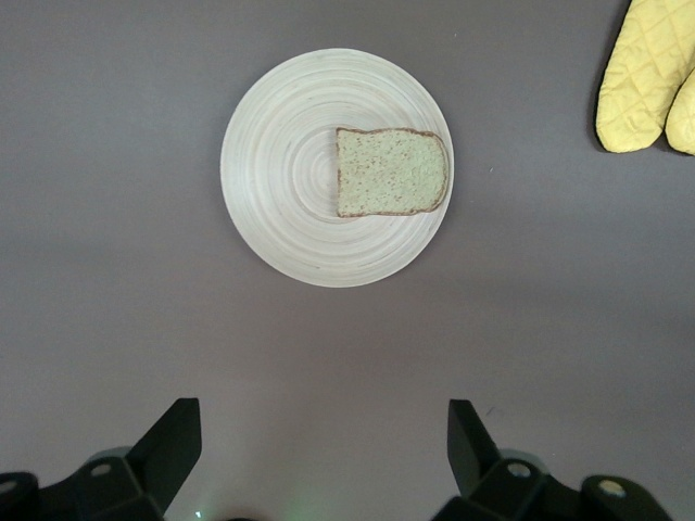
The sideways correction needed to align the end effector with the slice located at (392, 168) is 6.3 centimetres to the right.
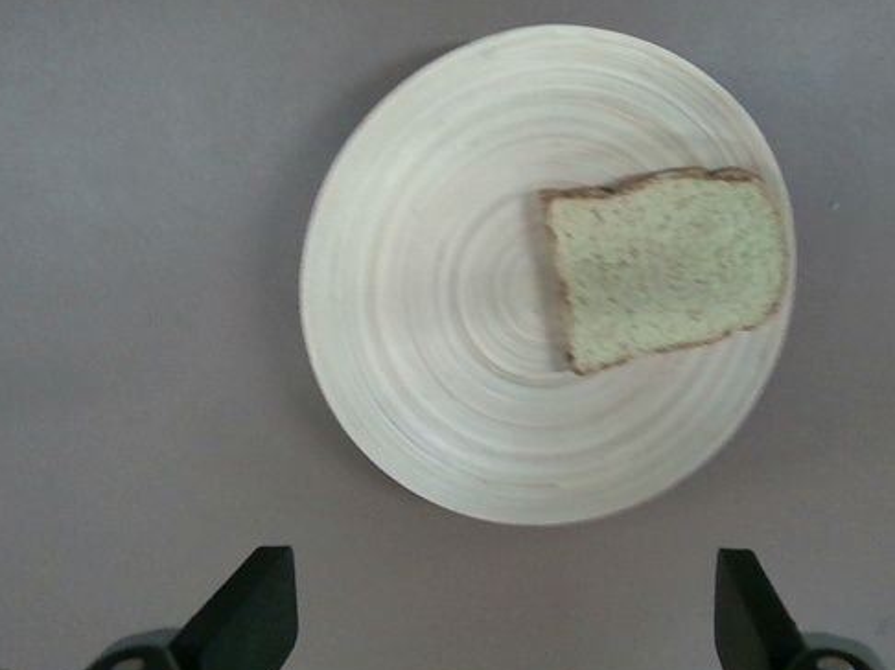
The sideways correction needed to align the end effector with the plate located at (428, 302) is 6.3 centimetres to the left.
